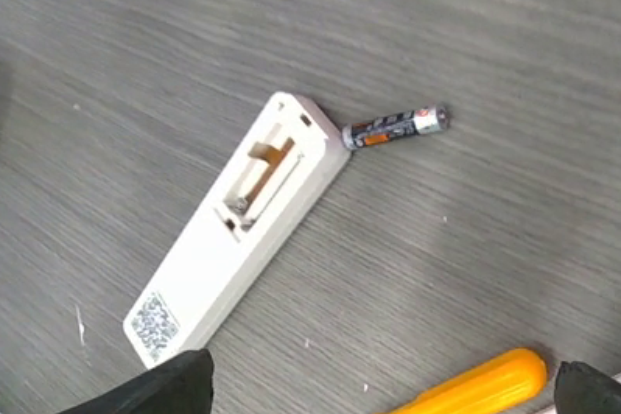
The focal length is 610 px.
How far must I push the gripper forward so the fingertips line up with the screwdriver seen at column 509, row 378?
The screwdriver is 1.2 in ahead.
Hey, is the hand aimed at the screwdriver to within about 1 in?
nope
